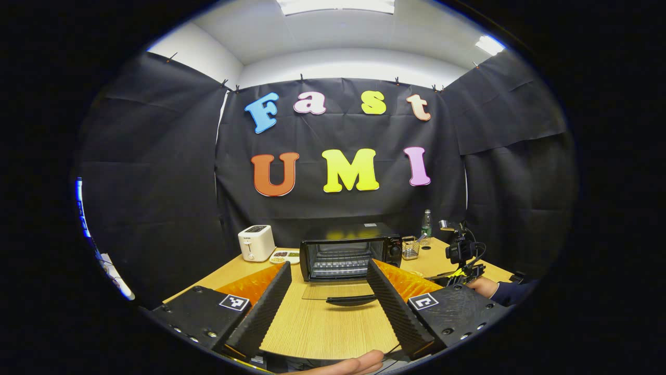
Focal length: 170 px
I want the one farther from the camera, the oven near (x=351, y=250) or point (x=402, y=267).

the oven near (x=351, y=250)

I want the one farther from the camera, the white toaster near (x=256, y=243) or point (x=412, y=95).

point (x=412, y=95)

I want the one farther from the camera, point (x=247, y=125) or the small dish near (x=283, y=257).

point (x=247, y=125)

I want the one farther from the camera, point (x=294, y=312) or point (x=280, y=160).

point (x=280, y=160)

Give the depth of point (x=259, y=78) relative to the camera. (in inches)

41 inches

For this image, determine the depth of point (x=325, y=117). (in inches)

39 inches

